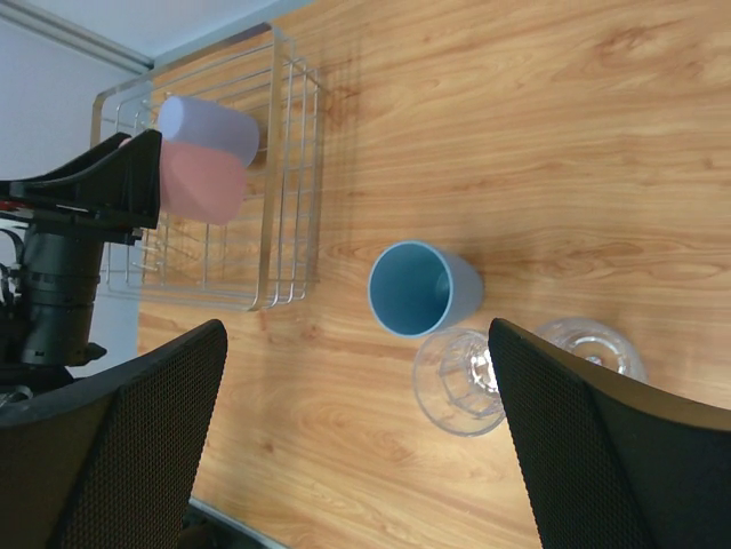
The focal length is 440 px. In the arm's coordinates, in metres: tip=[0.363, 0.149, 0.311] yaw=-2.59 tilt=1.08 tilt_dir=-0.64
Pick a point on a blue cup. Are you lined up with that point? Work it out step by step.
Blue cup: at (425, 288)
Spot straight below the gripper: (551, 320)
Offset right in the image ≈ -0.110 m
Offset up in the image ≈ 0.030 m
Image right, in the arm's axes = (cos(yaw), sin(yaw)) = (cos(-2.59), sin(-2.59)) = (-0.852, -0.524)
Image up, in the arm's axes = (-sin(yaw), cos(yaw)) = (0.524, -0.852)
Move = offset right × image right + offset up × image up = -0.110 × (-0.852, -0.524) + 0.030 × (0.524, -0.852) = (0.109, 0.032) m
New position = tip + move = (0.363, 0.149) + (0.109, 0.032) = (0.472, 0.181) m
Distance to move = √(0.109² + 0.032²) = 0.114 m
Lined up (within 0.02 m)? 0.114 ≥ 0.02, so no
